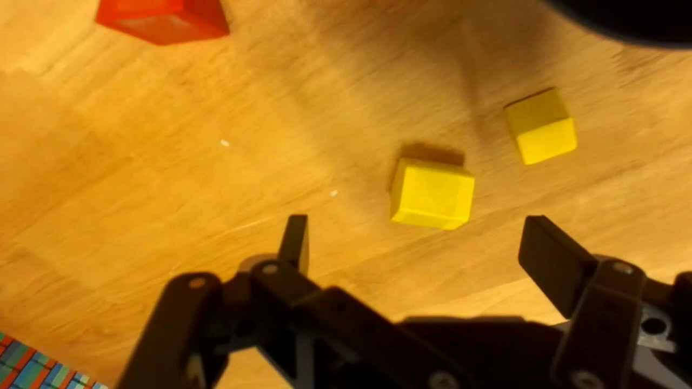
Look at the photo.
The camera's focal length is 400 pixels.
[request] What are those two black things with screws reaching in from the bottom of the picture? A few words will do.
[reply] The gripper's fingers
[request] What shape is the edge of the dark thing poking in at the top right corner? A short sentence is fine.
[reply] Its visible edge is smoothly curved, like part of a circle.
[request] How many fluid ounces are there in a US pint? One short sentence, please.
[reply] There are 16 US fluid ounces in a US pint.
[request] From this vantage point, how far off is the little yellow cube seen at x=540, y=129? (Unit: inches)
[reply] 8.2in.
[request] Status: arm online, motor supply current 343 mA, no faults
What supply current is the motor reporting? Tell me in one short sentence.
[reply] The motor supply current is 343 mA.
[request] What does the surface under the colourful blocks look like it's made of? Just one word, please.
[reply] Wood
[request] How far are the little yellow cube seen at x=540, y=129 and the spot seen at x=432, y=194 from each other? (Unit: inches)
[reply] 2.6in.
[request] Has pixel x=166, y=150 got more than 21in of space between it and the camera?
[reply] No.
